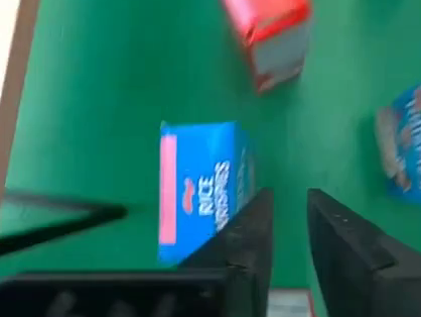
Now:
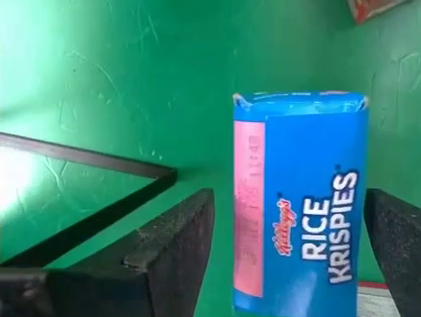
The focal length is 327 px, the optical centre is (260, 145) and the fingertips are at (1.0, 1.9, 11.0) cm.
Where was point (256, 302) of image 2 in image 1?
[171, 250]
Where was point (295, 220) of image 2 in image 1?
[194, 190]
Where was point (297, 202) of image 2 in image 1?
[196, 178]
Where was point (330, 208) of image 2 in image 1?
[214, 180]
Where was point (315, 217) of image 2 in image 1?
[206, 187]
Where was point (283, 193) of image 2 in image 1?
[188, 174]
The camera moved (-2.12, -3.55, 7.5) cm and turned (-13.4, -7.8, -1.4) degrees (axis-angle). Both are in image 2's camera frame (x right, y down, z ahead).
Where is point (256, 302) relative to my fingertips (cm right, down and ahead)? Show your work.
Match in image 1: (171, 250)
Lens distortion: small
Without the rotation = (171, 250) rotated by (13.4, 7.8, 1.4) degrees = (219, 167)
Parallax in y = 167 - 302 = -135 px
Pixels from centre = 167 - 145 = 22 px
Depth = (focal length · move down - pixels from centre · move ahead) / parallax = (327 · (-3.55) - 22 · 7.5) / (-135) = (-1160.85 - 165) / (-135) = -1325.85 / (-135) = 9.8 cm
Right of the camera = (x - centre x) · depth / focal length = (256 - 260) · 9.8 / 327 = -0.1 cm
Down from the camera = (y - centre y) · depth / focal length = (302 - 145) · 9.8 / 327 = 4.7 cm
Offset = (right, down, depth) - fingertips = (-0.1, 4.7, 9.8) - (1.0, 1.9, 11.0) = (-1.1, 2.8, -1.2) cm
Between the fingers? no
